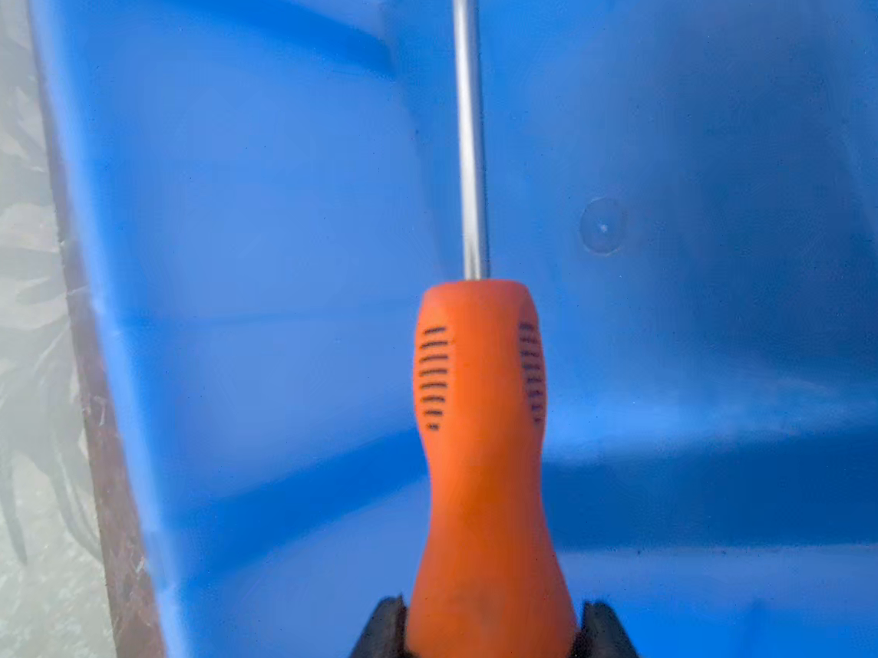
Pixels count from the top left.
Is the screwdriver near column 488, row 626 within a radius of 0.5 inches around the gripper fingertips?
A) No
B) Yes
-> A)
